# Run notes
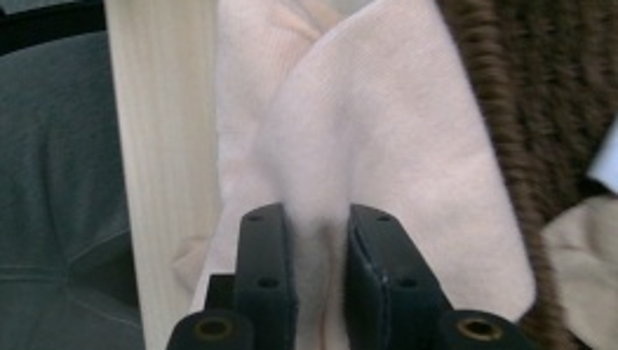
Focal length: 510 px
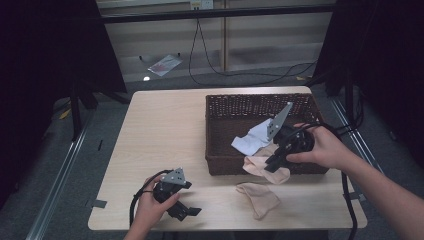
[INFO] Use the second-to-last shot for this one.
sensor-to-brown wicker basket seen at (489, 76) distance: 5.6 inches
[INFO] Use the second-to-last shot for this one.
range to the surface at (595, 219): 9.1 inches
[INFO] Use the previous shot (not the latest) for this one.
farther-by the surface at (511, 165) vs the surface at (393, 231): 1.3 inches
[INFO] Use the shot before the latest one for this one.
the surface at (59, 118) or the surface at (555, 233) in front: the surface at (555, 233)
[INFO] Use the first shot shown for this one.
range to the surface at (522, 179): 4.9 inches
